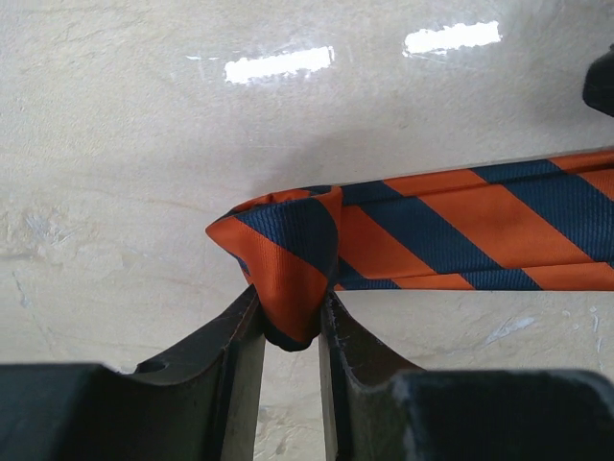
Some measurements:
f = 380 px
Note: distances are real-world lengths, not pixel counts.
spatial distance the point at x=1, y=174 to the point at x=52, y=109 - 56mm
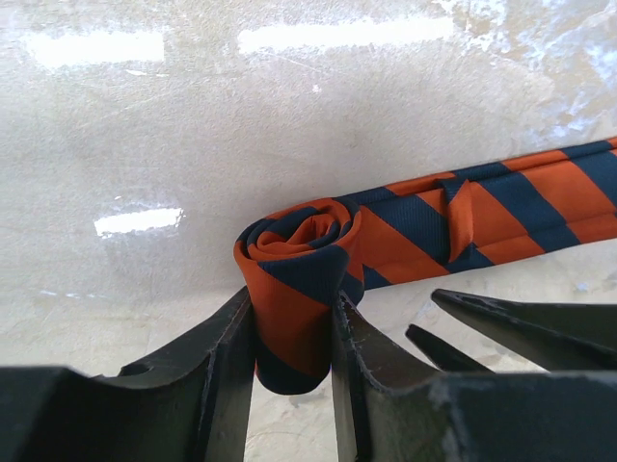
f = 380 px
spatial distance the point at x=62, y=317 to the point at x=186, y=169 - 92mm
